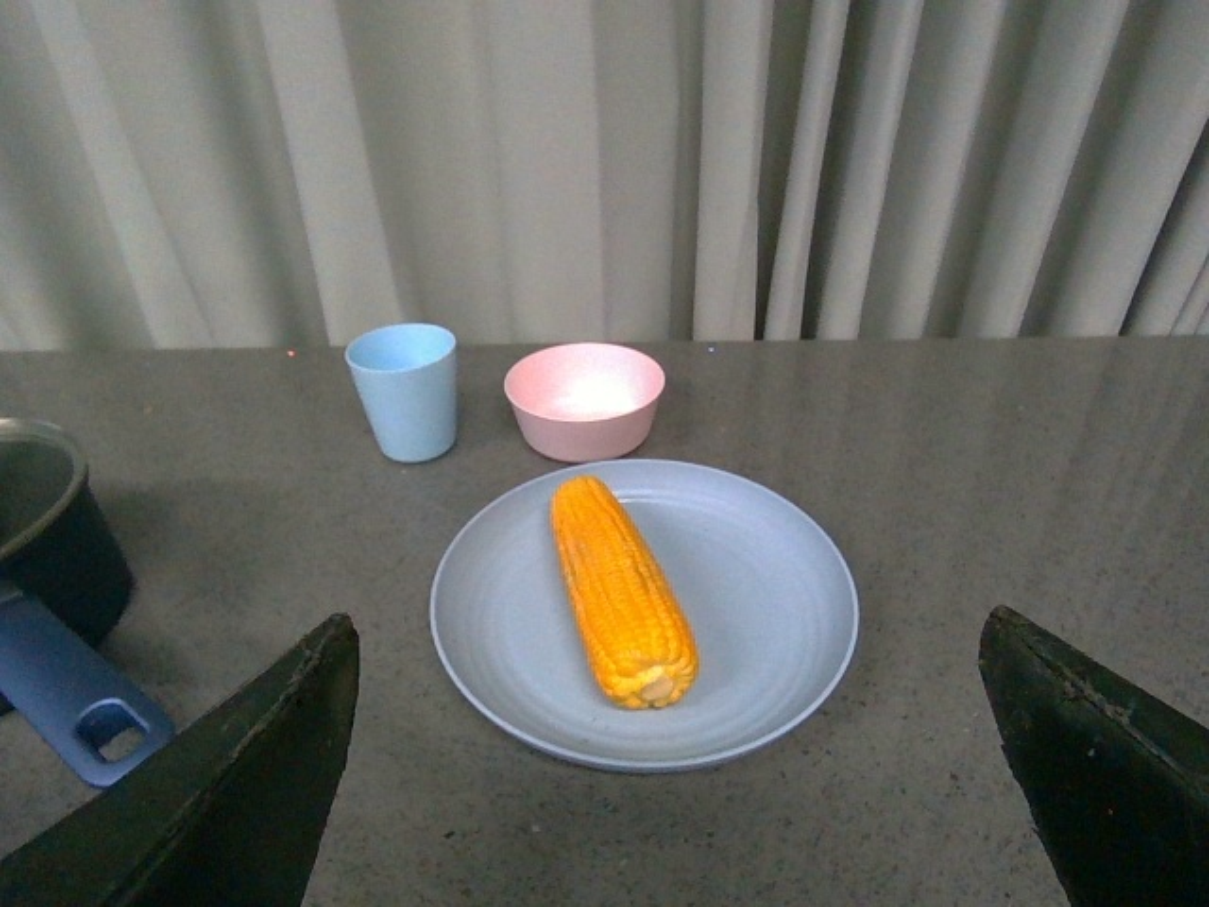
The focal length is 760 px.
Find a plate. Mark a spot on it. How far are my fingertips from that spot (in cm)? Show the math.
Where the fingertips would meet: at (664, 631), depth ≈ 10.0 cm
Plate: at (756, 613), depth ≈ 41.6 cm
Forward = object depth - fingertip depth = 41.6 - 10.0 = 31.6 cm
Right of the fingertips ≈ 7.6 cm
Down from the fingertips ≈ 6.1 cm
Distance = √(forward² + right² + down²) = √(31.6² + 7.6² + 6.1²) = 33.1 cm
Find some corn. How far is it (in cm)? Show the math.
Pixel: (622, 588)
Edges: (574, 607), (665, 577)
Apparent size = √((665 - 574)² + (607 - 577)²) = 96 px
Real size ≈ 4.9 cm
Distance = focal length · real size / apparent size = 760 · 4.9 / 96 = 38.8 cm
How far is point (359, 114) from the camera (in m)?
0.612
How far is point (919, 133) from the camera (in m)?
0.635
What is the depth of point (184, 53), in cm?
58.7
